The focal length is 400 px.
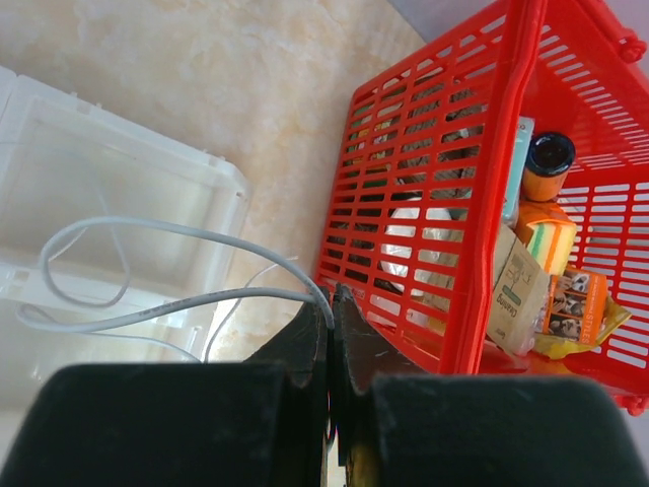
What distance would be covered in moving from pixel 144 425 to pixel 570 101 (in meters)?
0.488

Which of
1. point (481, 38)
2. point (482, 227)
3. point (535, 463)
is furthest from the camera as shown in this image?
point (481, 38)

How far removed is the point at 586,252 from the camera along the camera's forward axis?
579mm

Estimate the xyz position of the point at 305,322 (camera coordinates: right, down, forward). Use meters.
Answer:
(-0.006, 0.021, 0.105)

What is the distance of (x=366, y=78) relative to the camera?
18.75 inches

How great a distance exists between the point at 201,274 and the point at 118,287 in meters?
0.083

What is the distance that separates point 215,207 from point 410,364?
1.033 ft

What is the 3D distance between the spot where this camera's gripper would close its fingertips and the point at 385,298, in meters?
0.185

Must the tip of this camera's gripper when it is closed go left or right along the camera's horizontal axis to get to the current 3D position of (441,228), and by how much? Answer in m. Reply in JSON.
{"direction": "right", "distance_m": 0.082}

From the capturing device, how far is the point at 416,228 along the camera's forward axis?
31.3 cm

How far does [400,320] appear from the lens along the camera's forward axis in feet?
1.003

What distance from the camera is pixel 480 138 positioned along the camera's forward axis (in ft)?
0.846

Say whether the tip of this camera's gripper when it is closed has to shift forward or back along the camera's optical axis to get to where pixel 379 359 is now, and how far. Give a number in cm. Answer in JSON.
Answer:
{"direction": "back", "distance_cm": 6.8}

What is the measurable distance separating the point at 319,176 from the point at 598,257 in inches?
16.79

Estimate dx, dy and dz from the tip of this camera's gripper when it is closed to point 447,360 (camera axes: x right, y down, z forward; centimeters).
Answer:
(7.3, 5.4, 9.7)

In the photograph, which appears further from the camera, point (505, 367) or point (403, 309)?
point (505, 367)

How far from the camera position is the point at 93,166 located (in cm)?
32.3

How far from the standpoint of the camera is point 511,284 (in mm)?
406

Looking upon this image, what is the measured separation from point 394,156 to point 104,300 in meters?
0.258

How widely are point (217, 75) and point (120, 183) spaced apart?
0.136 m

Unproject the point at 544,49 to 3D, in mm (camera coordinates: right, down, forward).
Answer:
(185, -168, 338)

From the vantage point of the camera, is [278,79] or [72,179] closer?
[72,179]

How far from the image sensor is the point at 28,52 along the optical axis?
0.968ft

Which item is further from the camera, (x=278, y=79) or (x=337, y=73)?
(x=337, y=73)

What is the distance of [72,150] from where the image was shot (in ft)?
1.031

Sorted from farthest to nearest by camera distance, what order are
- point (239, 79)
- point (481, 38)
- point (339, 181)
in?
1. point (339, 181)
2. point (239, 79)
3. point (481, 38)

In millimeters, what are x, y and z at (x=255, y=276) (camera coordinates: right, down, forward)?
(-78, 34, 413)
